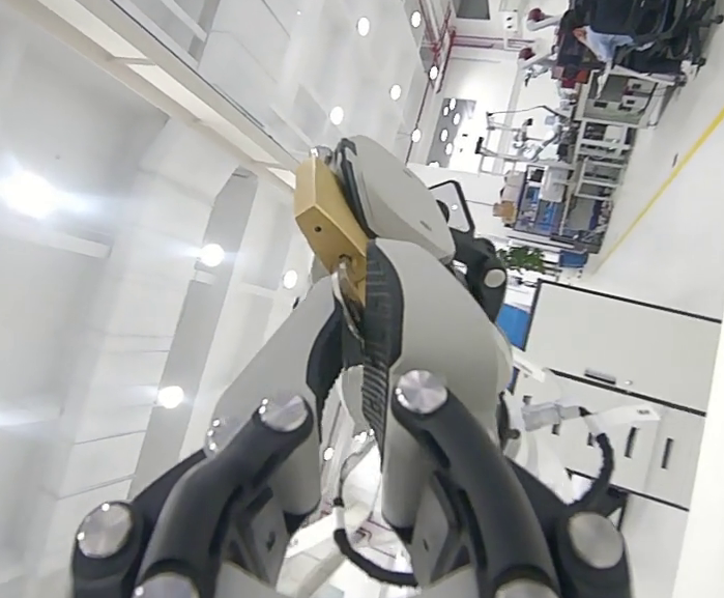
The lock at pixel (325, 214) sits 0.164 m from the camera.
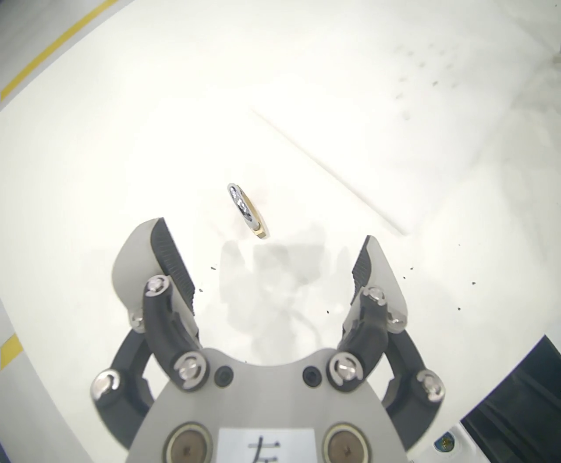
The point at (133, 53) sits 0.223 m from the camera.
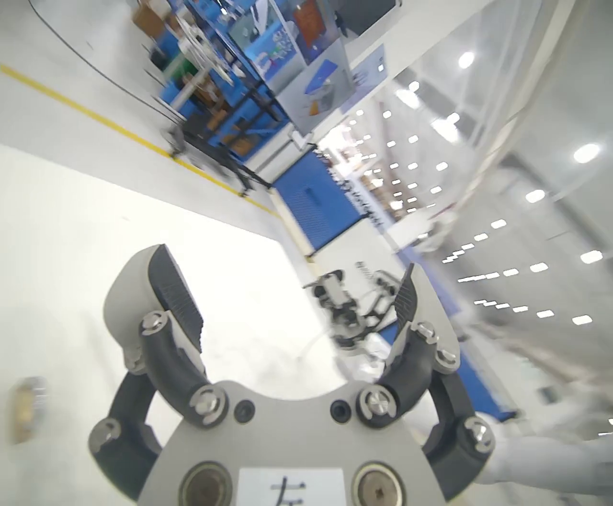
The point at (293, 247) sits 3.240 m from the camera.
